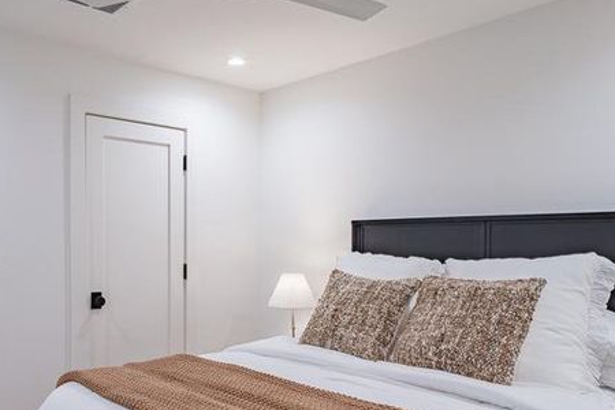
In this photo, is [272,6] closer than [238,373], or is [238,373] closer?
[238,373]

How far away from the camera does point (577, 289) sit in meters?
2.49

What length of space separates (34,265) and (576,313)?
2723mm

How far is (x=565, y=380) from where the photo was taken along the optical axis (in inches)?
88.0

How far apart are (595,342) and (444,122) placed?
1.49 metres

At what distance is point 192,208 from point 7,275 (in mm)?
1349

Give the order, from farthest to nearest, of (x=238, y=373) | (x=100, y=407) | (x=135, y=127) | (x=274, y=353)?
(x=135, y=127)
(x=274, y=353)
(x=238, y=373)
(x=100, y=407)

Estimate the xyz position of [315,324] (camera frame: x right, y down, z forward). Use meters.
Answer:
(0.03, 0.61, 2.89)

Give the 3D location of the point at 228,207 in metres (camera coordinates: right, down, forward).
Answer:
(-0.60, 0.02, 4.23)

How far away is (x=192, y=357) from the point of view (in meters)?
2.61

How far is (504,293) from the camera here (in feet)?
8.06

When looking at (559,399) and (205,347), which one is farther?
(205,347)

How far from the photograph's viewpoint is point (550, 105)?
305cm

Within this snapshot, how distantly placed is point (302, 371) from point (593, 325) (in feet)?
3.87

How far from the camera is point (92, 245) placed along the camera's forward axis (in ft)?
11.1

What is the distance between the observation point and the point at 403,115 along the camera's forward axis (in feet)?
11.9

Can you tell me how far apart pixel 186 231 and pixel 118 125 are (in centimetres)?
86

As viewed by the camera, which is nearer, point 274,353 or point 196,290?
point 274,353

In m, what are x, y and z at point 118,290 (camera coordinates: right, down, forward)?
(-1.22, 0.55, 3.53)

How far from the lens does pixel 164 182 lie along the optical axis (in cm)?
382

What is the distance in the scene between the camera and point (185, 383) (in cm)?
213

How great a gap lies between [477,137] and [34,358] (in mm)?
2770

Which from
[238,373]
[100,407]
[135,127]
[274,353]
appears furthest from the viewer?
[135,127]
